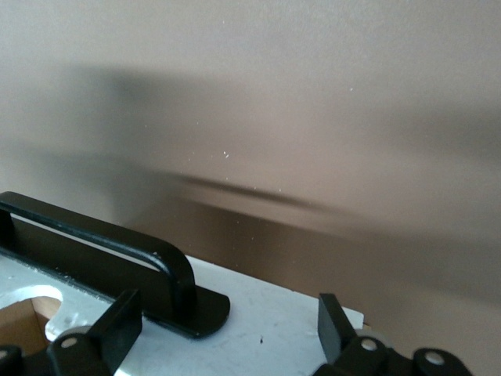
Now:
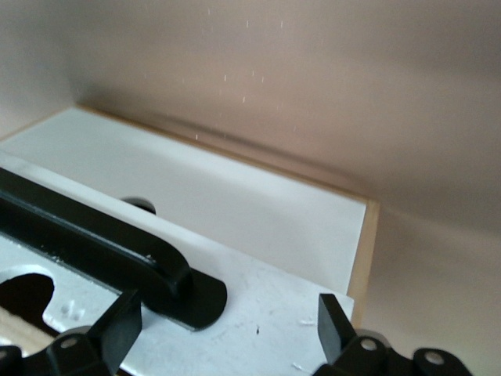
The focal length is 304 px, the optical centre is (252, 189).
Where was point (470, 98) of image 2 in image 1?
[426, 250]
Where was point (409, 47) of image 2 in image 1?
[373, 213]
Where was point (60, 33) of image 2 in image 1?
[115, 186]
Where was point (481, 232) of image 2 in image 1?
[467, 361]
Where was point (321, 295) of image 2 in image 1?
on the gripper
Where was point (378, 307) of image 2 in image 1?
out of view
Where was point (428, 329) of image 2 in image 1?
out of view
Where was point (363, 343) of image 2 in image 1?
on the gripper
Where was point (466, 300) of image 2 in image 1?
out of view
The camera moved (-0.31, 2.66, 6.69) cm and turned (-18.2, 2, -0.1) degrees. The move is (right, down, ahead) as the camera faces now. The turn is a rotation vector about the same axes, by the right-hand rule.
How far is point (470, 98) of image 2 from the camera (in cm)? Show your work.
Match in image 1: (426, 250)
Lens distortion: small
Without the rotation = (426, 250) rotated by (18.2, -2, 0.1) degrees = (410, 153)
Shift in x = 410 - 470 = -60 px
Pixels from centre = 410 - 252 = 158 px
Depth = (focal length × move right - pixels from centre × move ahead) / shift = (304 × (-0.31) - 158 × 6.69) / (-60) = (-94.24 - 1057.02) / (-60) = -1151.26 / (-60) = 19.2 cm
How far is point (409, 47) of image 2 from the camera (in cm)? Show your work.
Match in image 1: (373, 213)
Lens distortion: small
Without the rotation = (373, 213) rotated by (18.2, -2, 0.1) degrees = (364, 116)
Shift in y = 116 - 47 = 69 px
Pixels from centre = 116 - 189 = -73 px
Depth = (focal length × move down - pixels from centre × move ahead) / shift = (304 × 2.66 - (-73) × 6.69) / 69 = (808.64 - (-488.37)) / 69 = 1297.01 / 69 = 18.8 cm
